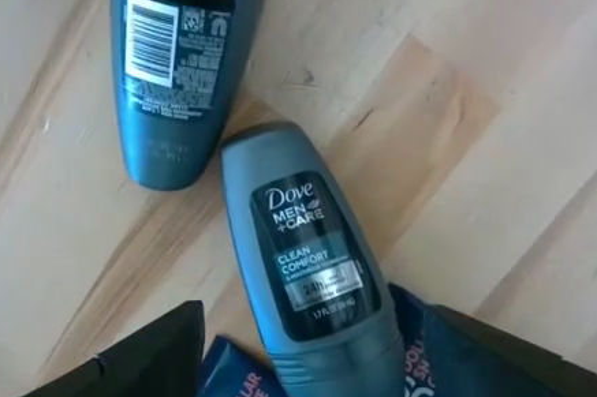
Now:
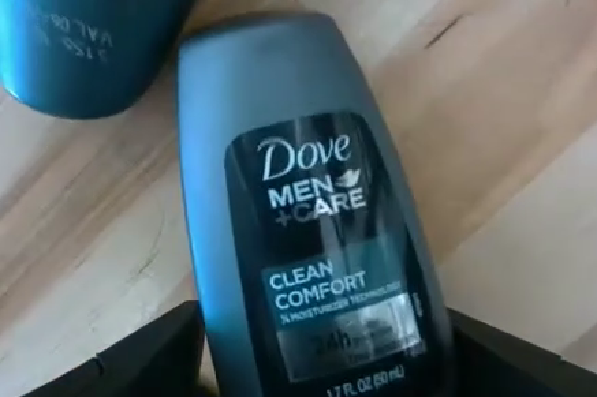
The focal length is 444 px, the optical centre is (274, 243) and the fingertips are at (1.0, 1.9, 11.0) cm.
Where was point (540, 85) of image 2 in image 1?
[425, 142]
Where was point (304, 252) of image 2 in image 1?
[293, 243]
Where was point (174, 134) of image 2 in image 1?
[220, 193]
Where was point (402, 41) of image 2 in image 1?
[341, 127]
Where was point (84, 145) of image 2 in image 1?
[169, 204]
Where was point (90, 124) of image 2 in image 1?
[173, 193]
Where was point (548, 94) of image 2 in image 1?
[431, 147]
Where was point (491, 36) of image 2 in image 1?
[391, 118]
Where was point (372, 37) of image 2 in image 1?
[324, 127]
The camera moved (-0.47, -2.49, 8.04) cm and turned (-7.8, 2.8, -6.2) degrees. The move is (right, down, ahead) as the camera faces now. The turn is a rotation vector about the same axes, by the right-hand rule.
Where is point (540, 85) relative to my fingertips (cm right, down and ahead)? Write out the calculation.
Same point in image 1: (425, 142)
Lens distortion: small
Corrected for the turn = (425, 142) rotated by (7.8, -2.8, 6.2) degrees = (420, 95)
Shift in x = 420 - 540 = -120 px
Pixels from centre = 420 - 274 = 146 px
Depth = (focal length × move right - pixels from centre × move ahead) / shift = (444 × (-0.47) - 146 × 8.04) / (-120) = (-208.68 - 1173.84) / (-120) = -1382.52 / (-120) = 11.5 cm
Right of the camera ≈ 7.0 cm
Down from the camera ≈ -4.2 cm
From the fingertips = (right, down, depth) - fingertips = (7.0, -4.2, 11.5) - (1.0, 1.9, 11.0) = (6.0, -6.1, 0.5) cm
Would the fingertips close on that exact spot? no
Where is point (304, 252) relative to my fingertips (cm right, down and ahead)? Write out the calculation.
Same point in image 1: (293, 243)
Lens distortion: small
Corrected for the turn = (293, 243) rotated by (7.8, -2.8, 6.2) degrees = (275, 183)
Shift in y = 183 - 252 = -69 px
Pixels from centre = 183 - 243 = -60 px
Depth = (focal length × move down - pixels from centre × move ahead) / shift = (444 × (-2.49) - (-60) × 8.04) / (-69) = (-1105.56 - (-482.4)) / (-69) = -623.16 / (-69) = 9.0 cm
Right of the camera = (x - centre x) × depth / focal length = (304 - 274) × 9.0 / 444 = 0.6 cm
Down from the camera = (y - centre y) × depth / focal length = (252 - 243) × 9.0 / 444 = 0.2 cm
From the fingertips = (right, down, depth) - fingertips = (0.6, 0.2, 9.0) - (1.0, 1.9, 11.0) = (-0.4, -1.7, -2.0) cm
Would the fingertips close on that exact spot? no
